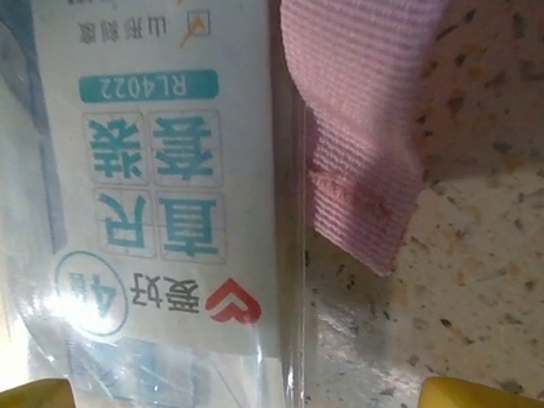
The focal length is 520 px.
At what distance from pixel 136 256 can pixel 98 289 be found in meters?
0.016

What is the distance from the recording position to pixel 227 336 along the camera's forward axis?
0.368 feet

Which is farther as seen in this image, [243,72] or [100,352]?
[100,352]

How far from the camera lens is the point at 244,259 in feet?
0.343

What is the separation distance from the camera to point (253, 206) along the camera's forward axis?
0.331 feet

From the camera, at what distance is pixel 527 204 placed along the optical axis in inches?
3.58

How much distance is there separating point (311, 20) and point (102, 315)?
0.083 meters

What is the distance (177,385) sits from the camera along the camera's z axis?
121 mm

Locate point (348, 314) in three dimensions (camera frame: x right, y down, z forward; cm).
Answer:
(1.5, 2.2, 10.5)

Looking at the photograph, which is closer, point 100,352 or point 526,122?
point 526,122

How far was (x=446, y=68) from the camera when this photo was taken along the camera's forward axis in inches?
3.53

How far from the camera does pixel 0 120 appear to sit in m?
0.117

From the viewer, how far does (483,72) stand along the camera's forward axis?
0.290ft

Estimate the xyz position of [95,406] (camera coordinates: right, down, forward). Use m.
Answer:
(-0.046, 0.053, 0.130)

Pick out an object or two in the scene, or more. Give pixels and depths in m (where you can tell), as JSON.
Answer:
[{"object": "pink bag strap", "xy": [375, 53]}, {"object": "white label", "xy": [161, 144], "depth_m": 0.100}]
